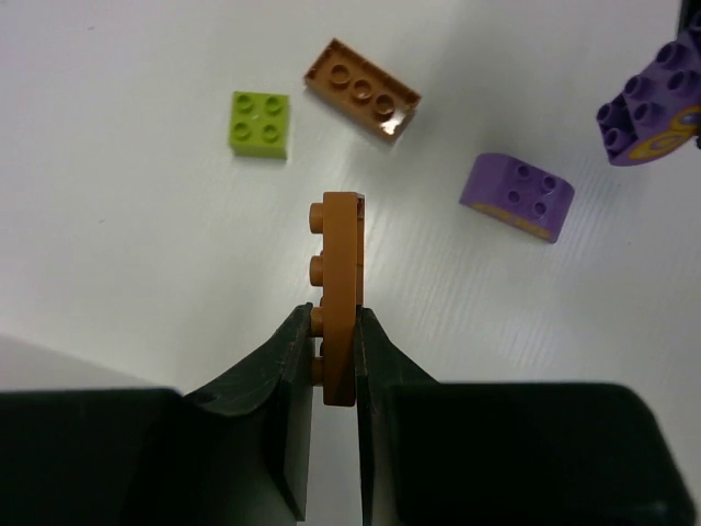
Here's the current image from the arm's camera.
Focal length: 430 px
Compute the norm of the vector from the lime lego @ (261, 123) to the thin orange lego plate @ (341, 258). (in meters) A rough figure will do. roughly 0.15 meters
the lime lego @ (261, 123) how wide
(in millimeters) It measures about 33 millimeters.
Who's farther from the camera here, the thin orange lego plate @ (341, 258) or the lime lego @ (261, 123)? Farther: the lime lego
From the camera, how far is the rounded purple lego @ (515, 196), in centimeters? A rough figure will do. Estimated at 24 centimeters.
